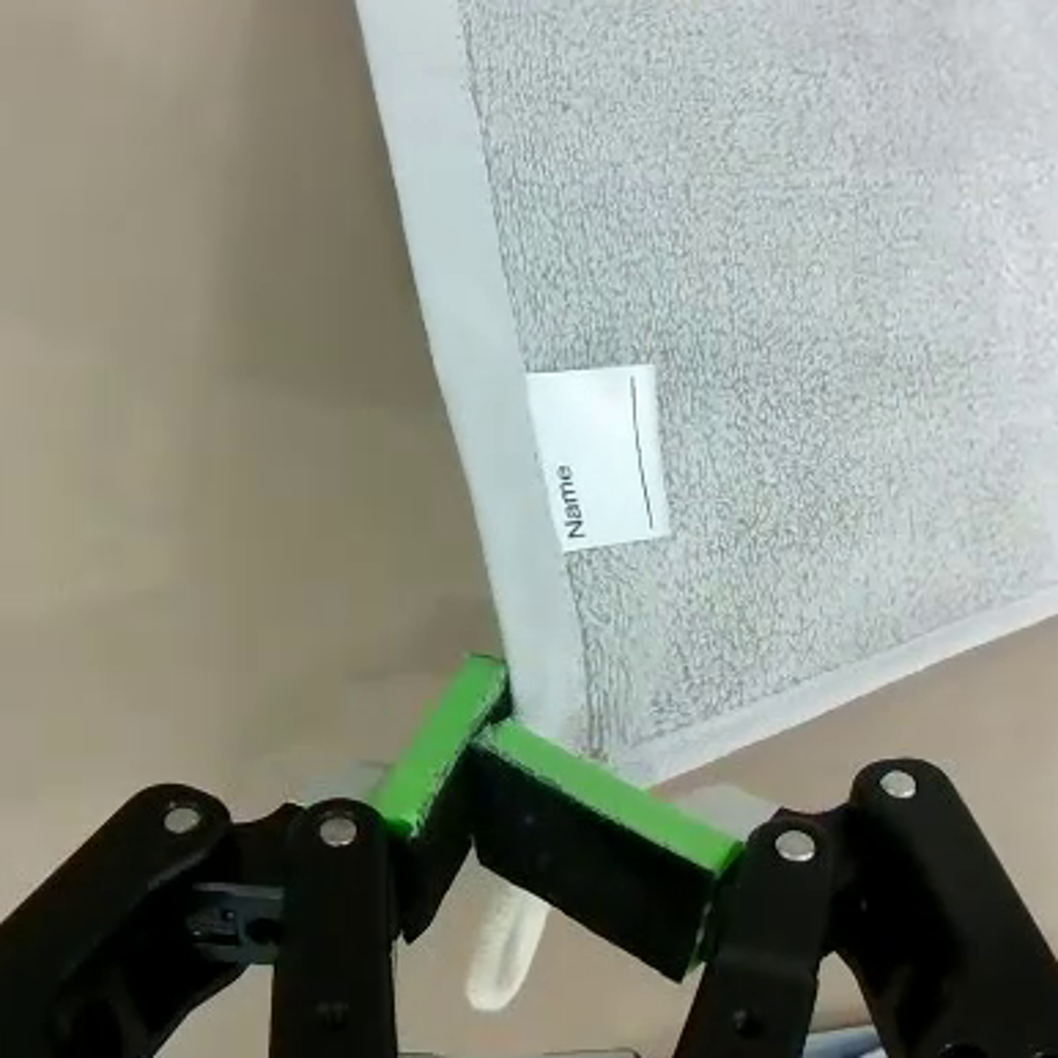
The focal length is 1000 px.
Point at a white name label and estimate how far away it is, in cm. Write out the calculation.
Location: (593, 453)
Edges: (590, 368), (606, 545)
Size in the image = sqrt((606 - 590)^2 + (545 - 368)^2) = 178 px
Real size ≈ 3.9 cm
Distance from the camera = focal length * real size / size in the image = 1000 * 3.9 / 178 = 21.9 cm
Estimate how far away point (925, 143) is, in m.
0.209
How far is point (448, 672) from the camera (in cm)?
22.8
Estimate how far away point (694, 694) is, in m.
0.225
